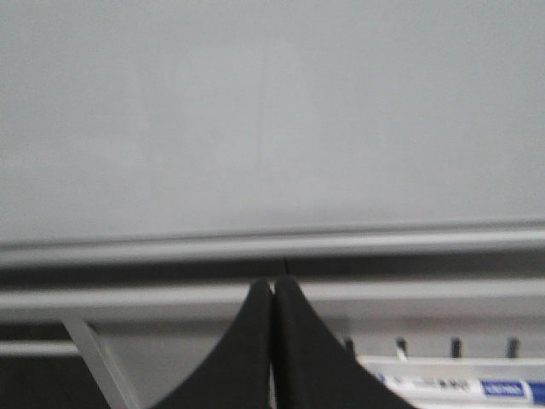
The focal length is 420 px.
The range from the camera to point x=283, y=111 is 25.7 cm.
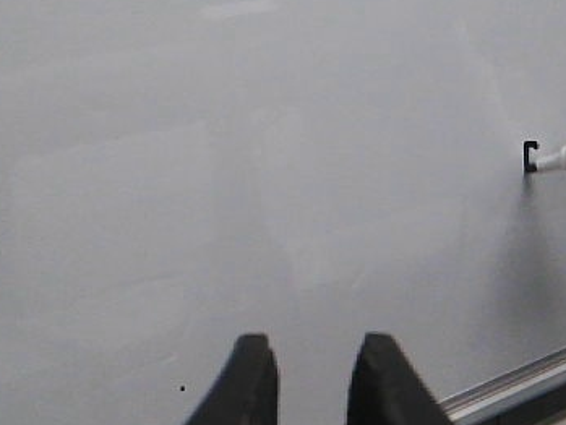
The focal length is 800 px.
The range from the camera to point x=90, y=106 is 28.6 cm.
